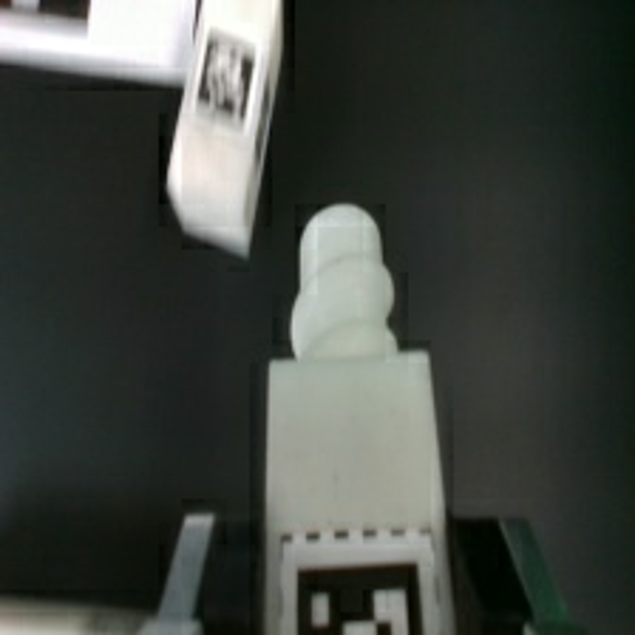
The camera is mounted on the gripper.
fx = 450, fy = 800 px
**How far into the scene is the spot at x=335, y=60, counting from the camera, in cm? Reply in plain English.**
The spot at x=335, y=60 is at a depth of 22.2 cm.

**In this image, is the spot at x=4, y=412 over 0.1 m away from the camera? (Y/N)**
Y

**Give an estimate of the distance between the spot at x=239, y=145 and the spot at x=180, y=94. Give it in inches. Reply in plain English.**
distance from the spot at x=239, y=145 to the spot at x=180, y=94 is roughly 2.0 in

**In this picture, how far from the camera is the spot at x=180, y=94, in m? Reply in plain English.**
The distance from the camera to the spot at x=180, y=94 is 0.213 m.

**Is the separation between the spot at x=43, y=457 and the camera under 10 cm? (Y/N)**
N

